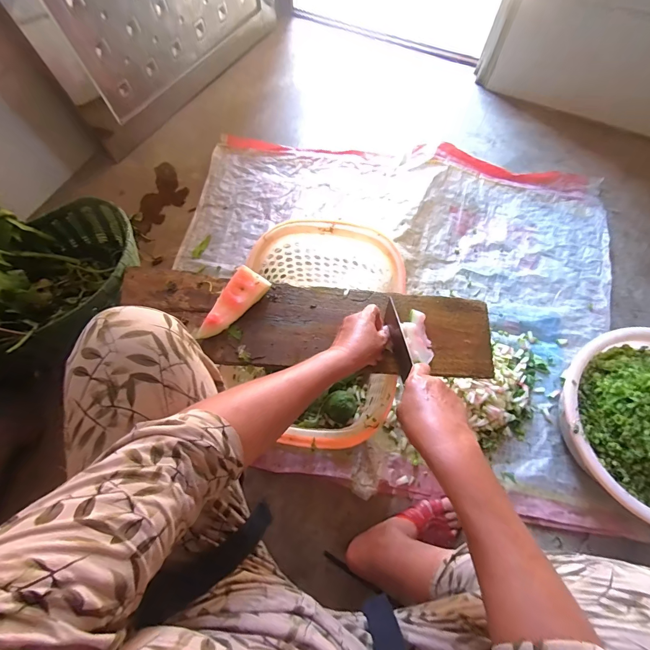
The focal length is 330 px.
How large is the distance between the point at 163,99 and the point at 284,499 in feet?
3.927

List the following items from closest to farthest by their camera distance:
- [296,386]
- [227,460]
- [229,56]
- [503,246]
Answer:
[227,460], [296,386], [503,246], [229,56]

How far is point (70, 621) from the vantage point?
16.9 cm

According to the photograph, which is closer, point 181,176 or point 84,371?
point 84,371

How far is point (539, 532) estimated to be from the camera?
0.664 meters

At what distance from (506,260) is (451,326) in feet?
1.446

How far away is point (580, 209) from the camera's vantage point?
0.925 metres

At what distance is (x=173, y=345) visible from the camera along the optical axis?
1.067ft

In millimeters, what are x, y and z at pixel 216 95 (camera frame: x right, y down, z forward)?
(-360, -761, 1109)

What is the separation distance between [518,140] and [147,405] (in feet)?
4.116

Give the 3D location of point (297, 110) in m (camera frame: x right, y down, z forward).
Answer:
(-0.093, -0.725, 1.131)

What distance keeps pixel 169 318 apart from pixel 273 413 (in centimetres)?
14.4

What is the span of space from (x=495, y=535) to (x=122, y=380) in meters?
0.353

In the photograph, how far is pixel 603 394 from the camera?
2.098 ft

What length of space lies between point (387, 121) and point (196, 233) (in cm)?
72.8

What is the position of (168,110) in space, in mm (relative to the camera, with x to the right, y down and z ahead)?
(-492, -675, 1056)

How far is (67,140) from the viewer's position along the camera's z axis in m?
1.054

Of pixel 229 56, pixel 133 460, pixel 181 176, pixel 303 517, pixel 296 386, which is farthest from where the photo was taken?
pixel 229 56

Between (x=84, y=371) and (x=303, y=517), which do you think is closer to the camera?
(x=84, y=371)

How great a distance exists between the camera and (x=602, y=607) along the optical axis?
30.6cm

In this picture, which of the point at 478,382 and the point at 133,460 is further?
the point at 478,382

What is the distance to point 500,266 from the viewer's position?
86.4cm

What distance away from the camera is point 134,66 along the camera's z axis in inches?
36.62
